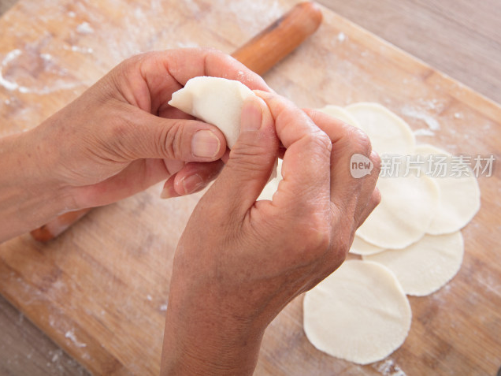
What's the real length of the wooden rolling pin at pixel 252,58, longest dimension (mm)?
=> 280 millimetres
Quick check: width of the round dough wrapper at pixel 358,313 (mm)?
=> 72 millimetres
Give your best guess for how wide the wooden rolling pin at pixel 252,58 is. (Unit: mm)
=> 23 millimetres
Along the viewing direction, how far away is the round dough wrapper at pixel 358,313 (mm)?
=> 476 millimetres
